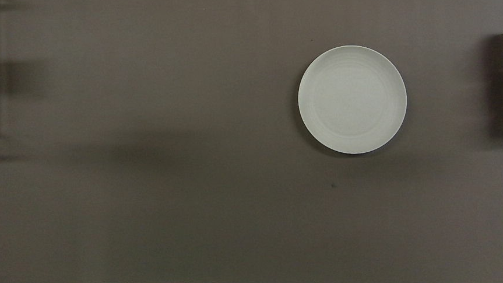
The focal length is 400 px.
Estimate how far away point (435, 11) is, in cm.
87.9
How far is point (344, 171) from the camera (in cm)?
83.9
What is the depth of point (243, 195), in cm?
83.5
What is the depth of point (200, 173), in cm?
84.0
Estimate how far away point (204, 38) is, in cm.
87.3
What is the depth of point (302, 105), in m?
0.838
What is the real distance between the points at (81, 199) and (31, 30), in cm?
38.2
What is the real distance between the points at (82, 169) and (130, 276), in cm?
24.0
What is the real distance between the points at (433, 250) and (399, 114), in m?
0.285
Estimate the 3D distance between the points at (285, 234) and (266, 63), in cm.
35.7
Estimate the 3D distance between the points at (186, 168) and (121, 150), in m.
0.142
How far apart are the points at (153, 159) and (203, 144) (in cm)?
10.9
